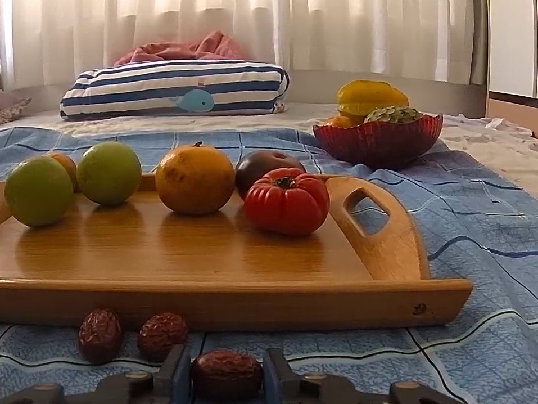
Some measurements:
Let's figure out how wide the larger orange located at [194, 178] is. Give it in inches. Around 2.5 inches, I'd say.
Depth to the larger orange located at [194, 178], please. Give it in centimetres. Estimated at 32.2 centimetres.
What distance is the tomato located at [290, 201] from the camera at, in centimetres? Depth: 28.5 centimetres.
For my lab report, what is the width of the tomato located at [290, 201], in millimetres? roughly 59 millimetres
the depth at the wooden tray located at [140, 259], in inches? 10.6 inches.
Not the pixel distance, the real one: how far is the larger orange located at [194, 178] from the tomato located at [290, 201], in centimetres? ~8.1 centimetres
